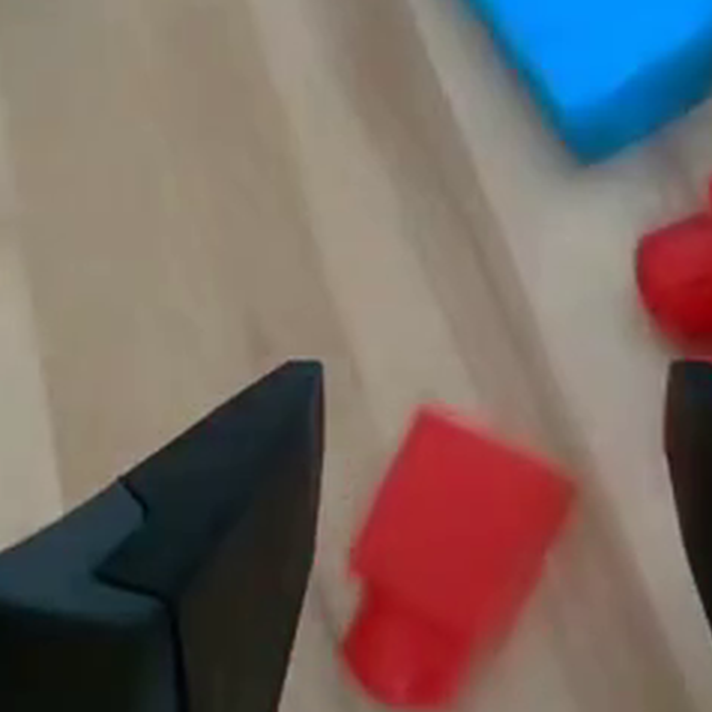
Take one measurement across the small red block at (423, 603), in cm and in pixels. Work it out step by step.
True size ~ 5.5 cm
Edge pixels: (377, 697), (504, 443)
Apparent size = sqrt((504 - 377)**2 + (697 - 443)**2) = 284 px
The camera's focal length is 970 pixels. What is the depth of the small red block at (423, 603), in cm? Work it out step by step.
Distance = focal length * true size / apparent size = 970 * 5.5 / 284 = 18.8 cm
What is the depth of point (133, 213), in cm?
28.4
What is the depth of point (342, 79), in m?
0.273
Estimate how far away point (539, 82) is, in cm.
21.5
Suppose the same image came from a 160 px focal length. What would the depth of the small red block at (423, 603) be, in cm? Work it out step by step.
Distance = focal length * true size / apparent size = 160 * 5.5 / 284 = 3.1 cm
